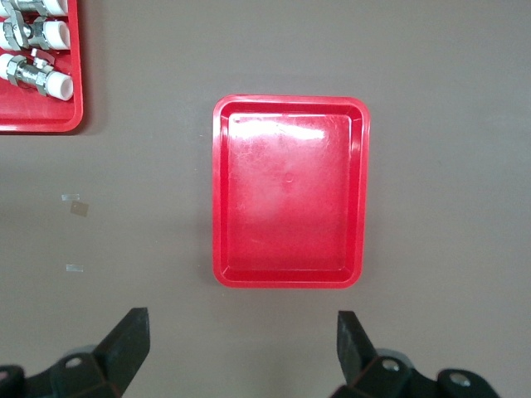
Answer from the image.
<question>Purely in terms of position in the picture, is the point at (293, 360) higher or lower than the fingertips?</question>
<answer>The point at (293, 360) is lower in the picture.</answer>
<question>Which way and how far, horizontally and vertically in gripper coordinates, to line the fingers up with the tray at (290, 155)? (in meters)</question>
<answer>Aligning the claw with the tray at (290, 155) in gripper coordinates takes 0.056 meters right and 0.091 meters up.</answer>
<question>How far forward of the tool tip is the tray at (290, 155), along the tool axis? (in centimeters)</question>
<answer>The approach depth from the fingertips to the tray at (290, 155) is about 42.0 centimeters.</answer>
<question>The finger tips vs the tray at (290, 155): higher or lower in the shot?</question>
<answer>In the shot, the finger tips appear lower than the tray at (290, 155).</answer>
